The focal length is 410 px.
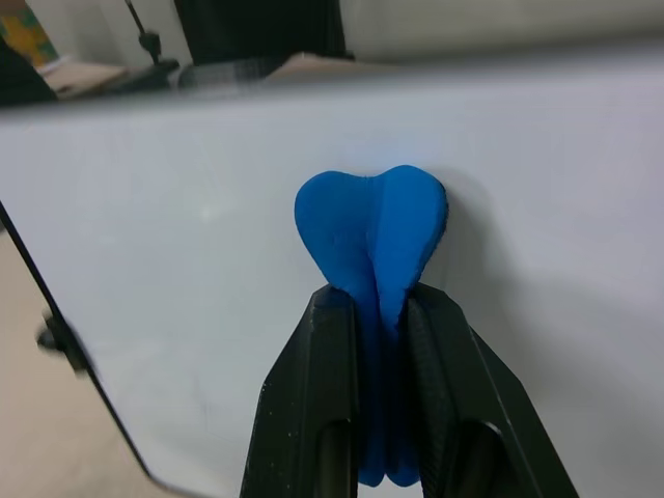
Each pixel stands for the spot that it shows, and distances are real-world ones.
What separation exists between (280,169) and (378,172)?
0.99 inches

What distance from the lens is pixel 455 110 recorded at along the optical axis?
89 millimetres

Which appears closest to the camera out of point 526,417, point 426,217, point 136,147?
point 526,417

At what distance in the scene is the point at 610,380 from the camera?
10.0 cm

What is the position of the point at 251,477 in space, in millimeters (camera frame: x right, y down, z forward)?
(-10, 32, 56)

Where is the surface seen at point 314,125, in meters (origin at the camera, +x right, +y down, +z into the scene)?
(-0.003, -0.031, 0.102)

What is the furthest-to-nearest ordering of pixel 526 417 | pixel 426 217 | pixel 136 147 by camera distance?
pixel 136 147, pixel 426 217, pixel 526 417

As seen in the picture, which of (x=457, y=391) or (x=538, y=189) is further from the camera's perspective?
(x=538, y=189)

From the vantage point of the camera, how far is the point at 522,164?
8.8 cm

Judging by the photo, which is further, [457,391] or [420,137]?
[420,137]

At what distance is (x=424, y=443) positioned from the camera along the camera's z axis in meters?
0.07

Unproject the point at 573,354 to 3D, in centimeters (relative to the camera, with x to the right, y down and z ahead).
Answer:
(6.1, 2.6, 10.1)

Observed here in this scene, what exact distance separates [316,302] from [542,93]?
6.1 cm

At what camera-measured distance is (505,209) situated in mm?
93

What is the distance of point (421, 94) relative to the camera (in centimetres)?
9.1

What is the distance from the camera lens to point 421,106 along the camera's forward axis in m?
0.09

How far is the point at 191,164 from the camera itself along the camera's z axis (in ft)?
0.37

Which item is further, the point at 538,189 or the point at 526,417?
the point at 538,189

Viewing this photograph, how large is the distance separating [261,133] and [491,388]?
0.08 metres

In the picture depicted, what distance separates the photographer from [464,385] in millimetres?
63

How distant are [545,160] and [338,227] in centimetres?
4.6

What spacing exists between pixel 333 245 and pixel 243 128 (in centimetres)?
4.0

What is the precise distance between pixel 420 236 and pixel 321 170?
0.111 ft
